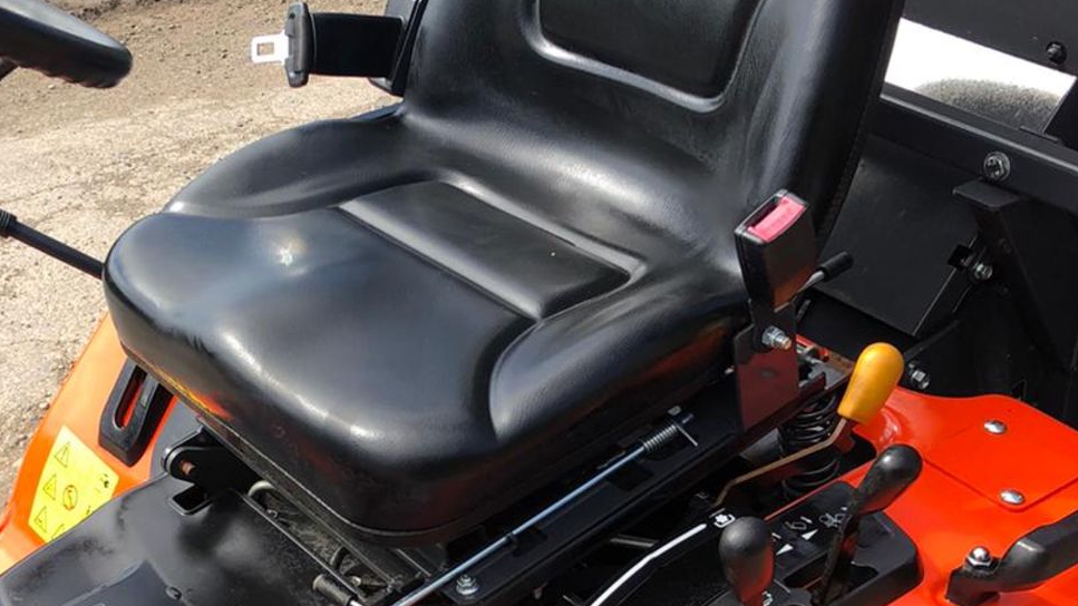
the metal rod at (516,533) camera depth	1.85 meters
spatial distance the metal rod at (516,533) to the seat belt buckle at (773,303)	0.25 meters
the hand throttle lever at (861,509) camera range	1.77 meters
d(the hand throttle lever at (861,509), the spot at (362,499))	0.34 meters
